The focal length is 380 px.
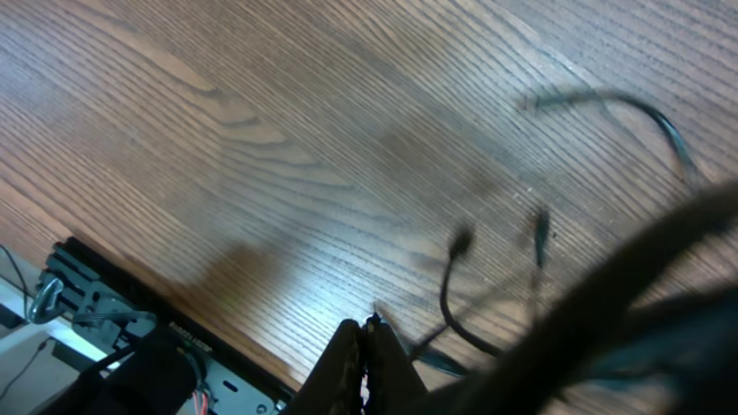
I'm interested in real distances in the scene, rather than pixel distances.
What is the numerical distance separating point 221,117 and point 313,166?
8.4 centimetres

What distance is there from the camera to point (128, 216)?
342 millimetres

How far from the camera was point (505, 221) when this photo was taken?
0.29 meters

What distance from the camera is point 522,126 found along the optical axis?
26.9 centimetres

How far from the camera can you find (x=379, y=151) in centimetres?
29.0

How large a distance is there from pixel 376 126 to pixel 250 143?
0.10 meters

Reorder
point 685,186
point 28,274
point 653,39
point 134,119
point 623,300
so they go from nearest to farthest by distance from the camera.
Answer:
point 653,39, point 685,186, point 623,300, point 134,119, point 28,274

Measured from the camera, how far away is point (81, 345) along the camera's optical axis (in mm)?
387

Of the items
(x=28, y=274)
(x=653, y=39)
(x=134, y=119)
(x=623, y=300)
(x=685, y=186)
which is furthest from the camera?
(x=28, y=274)

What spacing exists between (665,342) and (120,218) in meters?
0.48

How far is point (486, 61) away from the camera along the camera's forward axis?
0.26m

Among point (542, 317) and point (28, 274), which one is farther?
point (28, 274)

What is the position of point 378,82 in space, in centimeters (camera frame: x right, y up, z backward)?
(0.6, 9.3, -27.7)

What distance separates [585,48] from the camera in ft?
0.82

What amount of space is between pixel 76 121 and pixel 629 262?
1.542 ft

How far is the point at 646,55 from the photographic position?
24.6 cm

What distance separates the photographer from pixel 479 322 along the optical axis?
316mm

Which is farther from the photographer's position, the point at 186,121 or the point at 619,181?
the point at 186,121

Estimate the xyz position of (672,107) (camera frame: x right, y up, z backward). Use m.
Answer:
(0.206, 0.068, -0.252)

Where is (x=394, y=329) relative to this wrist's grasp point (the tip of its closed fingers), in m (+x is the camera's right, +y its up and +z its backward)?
(0.023, -0.073, -0.235)

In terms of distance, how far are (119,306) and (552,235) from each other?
14.77 inches

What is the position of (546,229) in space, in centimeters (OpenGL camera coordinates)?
(13.5, -1.7, -28.7)

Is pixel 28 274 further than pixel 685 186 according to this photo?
Yes

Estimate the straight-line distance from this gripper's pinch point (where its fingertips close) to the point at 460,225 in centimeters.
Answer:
21.4

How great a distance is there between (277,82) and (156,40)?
104 millimetres

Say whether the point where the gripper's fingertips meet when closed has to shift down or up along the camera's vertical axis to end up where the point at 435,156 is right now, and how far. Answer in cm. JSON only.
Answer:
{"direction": "up", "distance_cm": 7.3}

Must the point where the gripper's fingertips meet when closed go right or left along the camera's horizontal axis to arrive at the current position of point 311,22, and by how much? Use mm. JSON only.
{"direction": "left", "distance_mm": 42}
